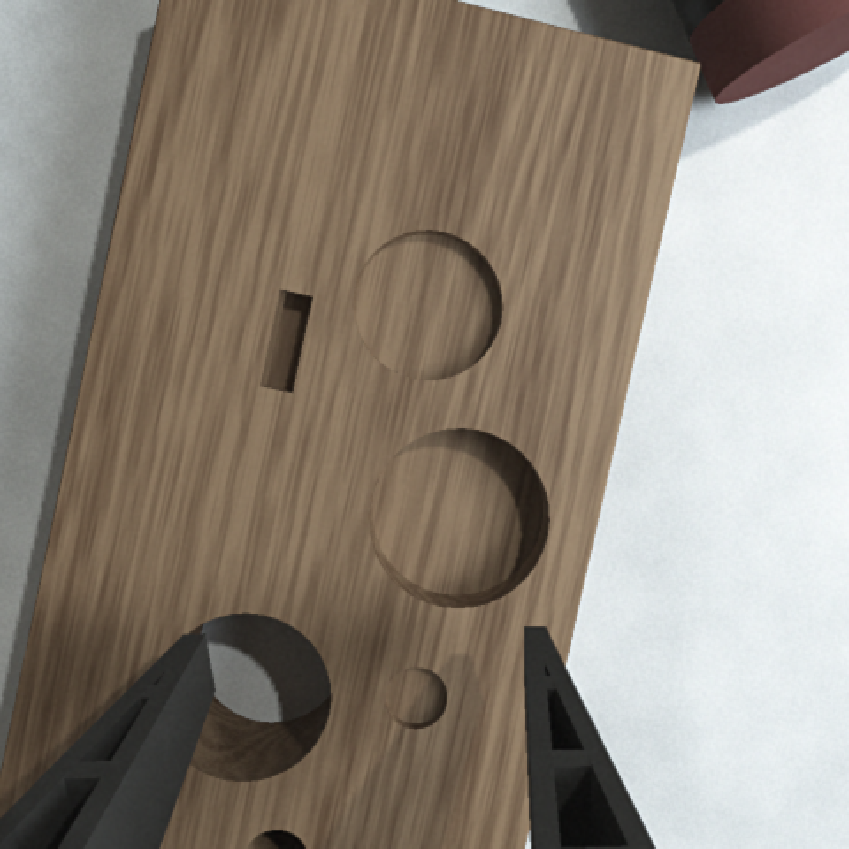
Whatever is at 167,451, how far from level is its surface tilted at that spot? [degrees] 0 deg
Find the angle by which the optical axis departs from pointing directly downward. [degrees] 3 deg
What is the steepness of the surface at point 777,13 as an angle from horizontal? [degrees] 42 deg
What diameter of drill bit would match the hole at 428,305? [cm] 3cm
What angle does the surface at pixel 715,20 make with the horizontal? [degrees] 72 deg
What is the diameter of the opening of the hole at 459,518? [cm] 4cm
